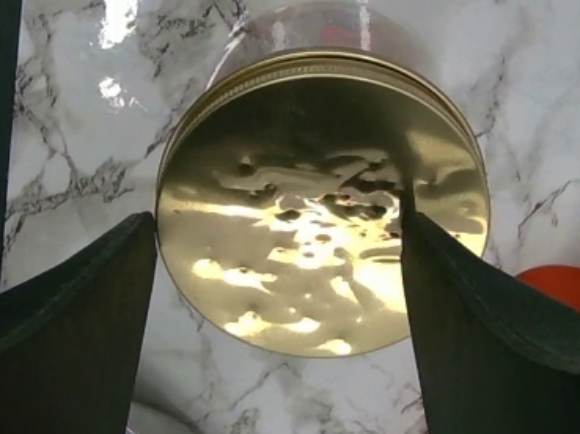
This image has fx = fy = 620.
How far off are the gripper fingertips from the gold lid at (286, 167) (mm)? Around 16 mm to the gold lid at (286, 167).
